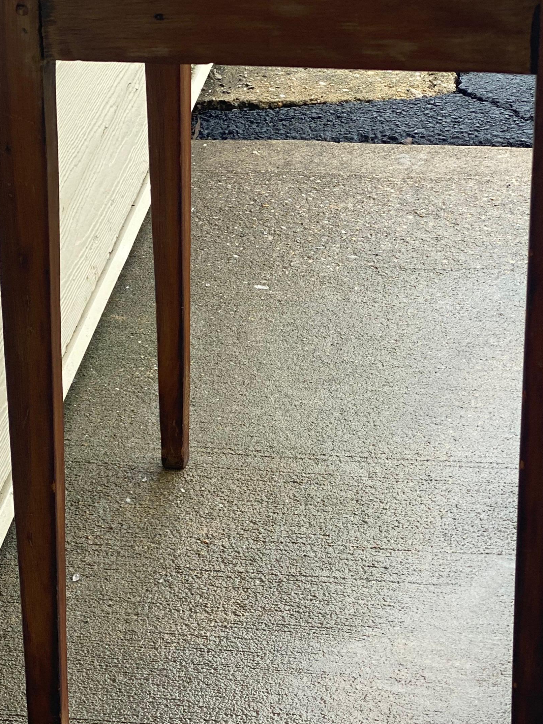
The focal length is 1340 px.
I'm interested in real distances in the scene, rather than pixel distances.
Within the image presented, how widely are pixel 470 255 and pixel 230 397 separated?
19.9 inches

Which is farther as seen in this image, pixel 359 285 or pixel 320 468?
pixel 359 285

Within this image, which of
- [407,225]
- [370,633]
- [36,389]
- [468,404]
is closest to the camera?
[36,389]

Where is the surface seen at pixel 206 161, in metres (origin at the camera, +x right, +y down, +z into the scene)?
(-0.11, -0.35, 2.31)

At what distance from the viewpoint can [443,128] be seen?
243cm

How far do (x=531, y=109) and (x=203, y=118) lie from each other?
62 centimetres

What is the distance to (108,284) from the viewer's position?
6.32 feet

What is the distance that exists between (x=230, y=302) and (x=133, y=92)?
14.5 inches

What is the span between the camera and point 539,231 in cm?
95

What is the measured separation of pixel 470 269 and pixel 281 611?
2.47 feet

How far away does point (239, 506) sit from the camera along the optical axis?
5.16 feet

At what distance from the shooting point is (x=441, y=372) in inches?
70.2

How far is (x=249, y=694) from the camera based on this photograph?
4.38 ft

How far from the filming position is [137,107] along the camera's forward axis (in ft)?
6.72

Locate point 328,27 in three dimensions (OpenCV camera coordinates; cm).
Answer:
(4, -23, 90)

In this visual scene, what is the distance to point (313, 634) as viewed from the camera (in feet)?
4.59

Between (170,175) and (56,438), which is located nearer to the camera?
(56,438)

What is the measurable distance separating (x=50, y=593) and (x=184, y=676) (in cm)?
25

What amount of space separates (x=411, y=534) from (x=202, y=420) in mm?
330

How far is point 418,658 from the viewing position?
1369mm

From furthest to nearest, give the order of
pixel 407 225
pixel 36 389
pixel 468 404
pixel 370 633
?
1. pixel 407 225
2. pixel 468 404
3. pixel 370 633
4. pixel 36 389

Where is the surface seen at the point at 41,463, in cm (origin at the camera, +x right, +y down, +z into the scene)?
(-19, 8, 111)
